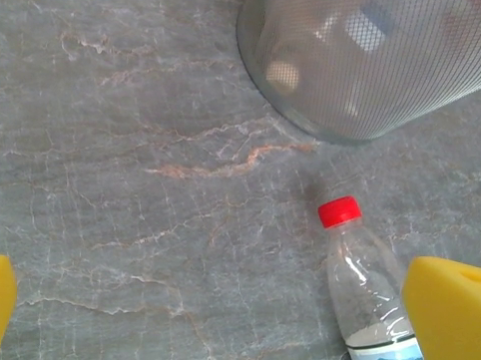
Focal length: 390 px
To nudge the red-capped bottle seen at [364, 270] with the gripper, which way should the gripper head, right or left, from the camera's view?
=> right
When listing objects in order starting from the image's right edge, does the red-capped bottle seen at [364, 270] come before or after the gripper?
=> before
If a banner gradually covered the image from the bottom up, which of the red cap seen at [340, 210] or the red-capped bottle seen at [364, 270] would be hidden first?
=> the red-capped bottle
